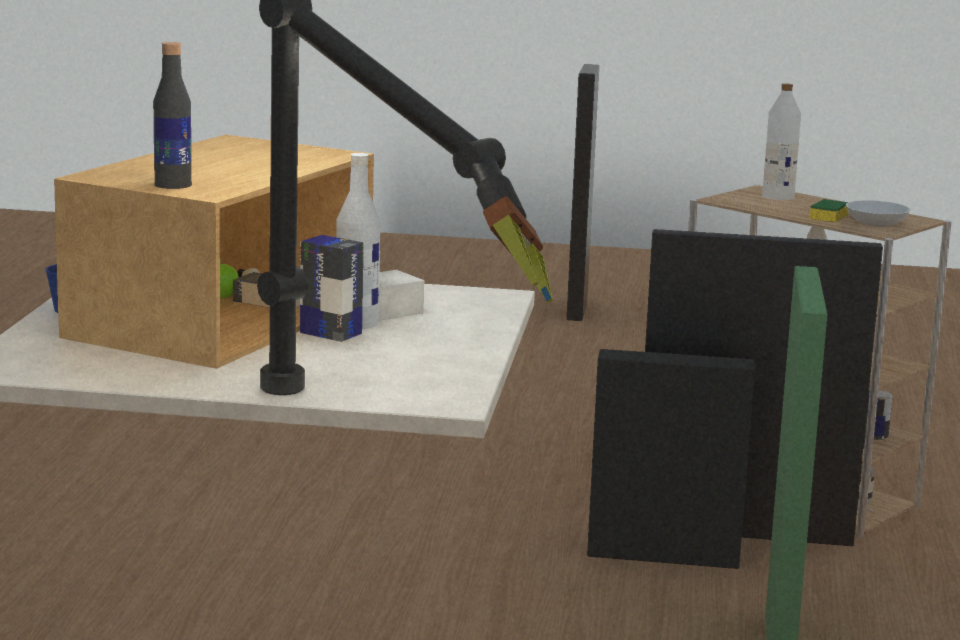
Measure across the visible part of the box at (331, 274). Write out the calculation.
Physical span ≈ 17.4 cm
Endpoints: (330, 339), (332, 237)
Span in pixels = sqrt((332 - 330)^2 + (339 - 237)^2) = 102 px
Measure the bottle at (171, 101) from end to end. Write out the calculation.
Physical span ≈ 23.3 cm
Endpoints: (170, 42), (173, 188)
Span in pixels = sqrt((173 - 170)^2 + (188 - 42)^2) = 146 px
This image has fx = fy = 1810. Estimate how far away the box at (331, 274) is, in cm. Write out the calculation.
Distance = focal length * physical span / span in pixels = 1810 * 17.4 / 102 = 308.8 cm
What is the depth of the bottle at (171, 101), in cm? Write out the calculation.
Distance = focal length * physical span / span in pixels = 1810 * 23.3 / 146 = 288.9 cm
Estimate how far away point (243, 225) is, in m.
3.417
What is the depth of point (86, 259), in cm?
297.3
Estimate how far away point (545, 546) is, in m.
4.615
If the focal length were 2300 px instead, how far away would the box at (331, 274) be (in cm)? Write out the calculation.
Distance = focal length * physical span / span in pixels = 2300 * 17.4 / 102 = 392.4 cm
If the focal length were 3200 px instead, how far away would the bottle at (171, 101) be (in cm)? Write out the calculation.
Distance = focal length * physical span / span in pixels = 3200 * 23.3 / 146 = 510.7 cm
